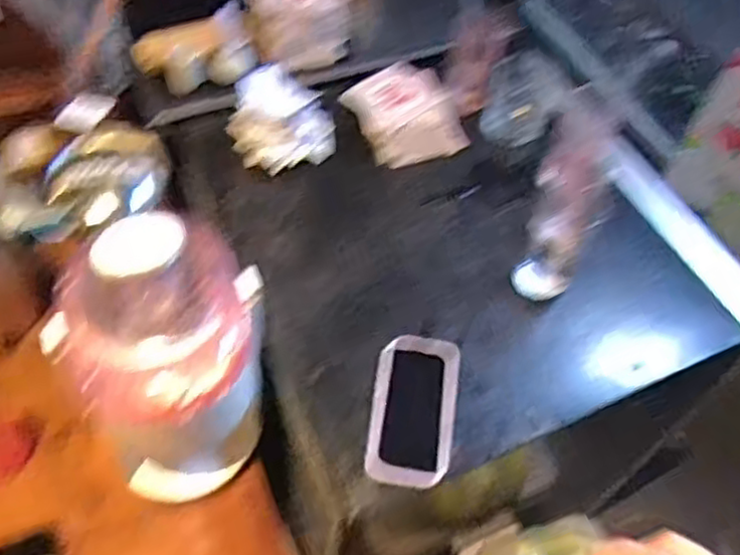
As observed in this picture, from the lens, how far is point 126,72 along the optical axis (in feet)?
3.085

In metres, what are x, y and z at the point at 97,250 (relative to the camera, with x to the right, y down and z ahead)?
(-0.257, -0.025, 0.668)

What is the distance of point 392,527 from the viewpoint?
1009 mm

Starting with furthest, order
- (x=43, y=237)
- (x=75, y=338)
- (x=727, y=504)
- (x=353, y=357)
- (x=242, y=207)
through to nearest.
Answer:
(x=727, y=504) > (x=43, y=237) > (x=242, y=207) > (x=353, y=357) > (x=75, y=338)

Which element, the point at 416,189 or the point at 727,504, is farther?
the point at 727,504

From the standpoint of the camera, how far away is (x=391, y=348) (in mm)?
758

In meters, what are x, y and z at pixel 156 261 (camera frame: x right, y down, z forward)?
(-0.207, -0.015, 0.689)

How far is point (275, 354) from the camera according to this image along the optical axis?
0.789 metres

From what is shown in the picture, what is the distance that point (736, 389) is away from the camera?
1.442m

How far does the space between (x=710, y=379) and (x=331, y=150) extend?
38.47 inches

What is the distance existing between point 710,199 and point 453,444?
1.133m

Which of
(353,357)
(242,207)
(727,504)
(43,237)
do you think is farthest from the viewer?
(727,504)

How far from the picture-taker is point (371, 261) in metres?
0.847

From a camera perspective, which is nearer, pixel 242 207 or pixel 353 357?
pixel 353 357

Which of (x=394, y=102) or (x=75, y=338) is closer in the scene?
(x=75, y=338)

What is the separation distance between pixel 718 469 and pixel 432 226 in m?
0.995

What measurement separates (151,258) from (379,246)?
0.922 ft

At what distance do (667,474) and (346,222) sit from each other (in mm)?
1030

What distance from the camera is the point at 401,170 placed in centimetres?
91.6

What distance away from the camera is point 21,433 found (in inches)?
30.69

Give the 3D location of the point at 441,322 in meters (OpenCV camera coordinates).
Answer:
(0.085, 0.053, 0.841)

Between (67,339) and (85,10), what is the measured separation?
1.330 feet

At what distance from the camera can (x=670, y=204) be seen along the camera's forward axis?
91.9cm
